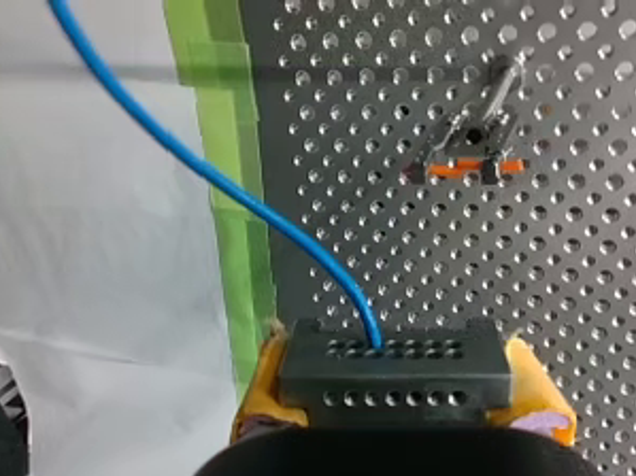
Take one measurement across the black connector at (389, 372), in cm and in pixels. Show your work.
Physical size ≈ 4.0 cm
Endpoints: (279, 372), (509, 372)
Size in pixels = 509 - 279 = 230 px
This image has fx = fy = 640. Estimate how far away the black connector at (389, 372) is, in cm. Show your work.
Distance from the camera = focal length × physical size / size in pixels = 640 × 4.0 / 230 = 11.1 cm
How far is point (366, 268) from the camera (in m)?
0.432
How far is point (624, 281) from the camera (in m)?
0.387
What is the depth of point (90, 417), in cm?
60.8
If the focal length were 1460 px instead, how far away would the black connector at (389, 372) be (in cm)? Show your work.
Distance from the camera = focal length × physical size / size in pixels = 1460 × 4.0 / 230 = 25.4 cm
